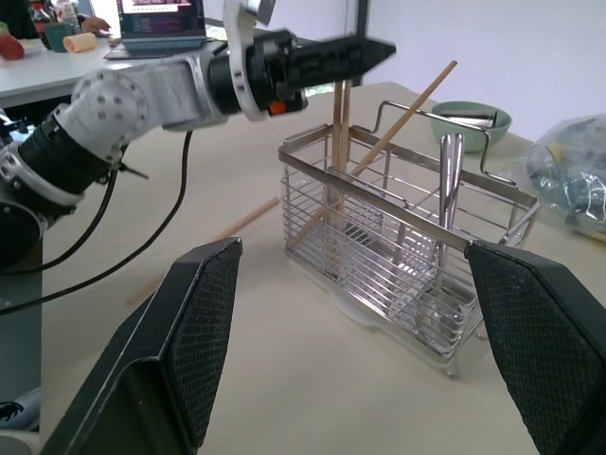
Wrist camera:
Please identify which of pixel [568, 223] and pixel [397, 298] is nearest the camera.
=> pixel [397, 298]
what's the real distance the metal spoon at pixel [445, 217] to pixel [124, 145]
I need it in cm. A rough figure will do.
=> 27 centimeters
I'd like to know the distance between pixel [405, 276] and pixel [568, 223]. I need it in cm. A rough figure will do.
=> 27 centimeters
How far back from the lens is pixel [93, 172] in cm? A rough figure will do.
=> 30 centimeters
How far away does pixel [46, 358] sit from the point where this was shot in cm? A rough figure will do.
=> 32 centimeters
